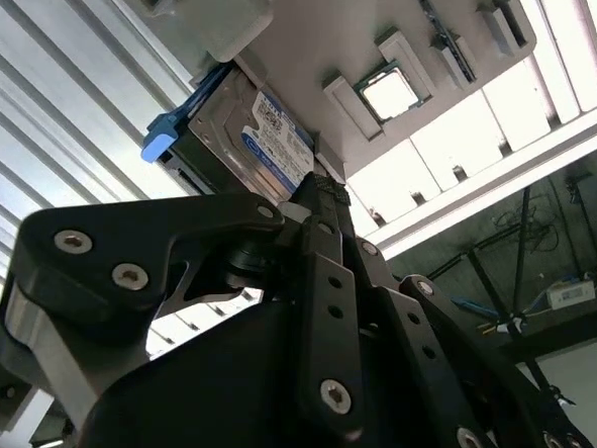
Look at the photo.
> Is the spot at pixel (534, 172) out past 20 cm from the camera? (yes/no)
yes
> What's the camera's distance to the spot at pixel (376, 443)?
about 6.7 cm
> From the spot at pixel (78, 69), how far is the spot at pixel (534, 172)?
about 37.8 cm
> how far away is the spot at pixel (468, 294) from the camera in this shot
about 146.1 cm
> Estimate how far from the lens the spot at pixel (78, 69) is.
about 30.1 cm
> How much distance separates the camera from the spot at pixel (44, 317)?
about 6.9 cm
> The spot at pixel (323, 383) or the spot at pixel (414, 31): which one is nearer the camera?
the spot at pixel (323, 383)
> What's the straight distance from the spot at pixel (323, 383) over to the spot at pixel (44, 317)?
about 5.0 cm
